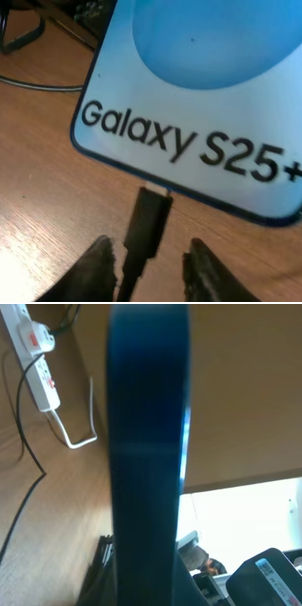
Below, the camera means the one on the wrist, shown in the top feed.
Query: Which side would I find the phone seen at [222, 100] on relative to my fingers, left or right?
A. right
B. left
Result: A
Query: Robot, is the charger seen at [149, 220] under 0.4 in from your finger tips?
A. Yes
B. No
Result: B
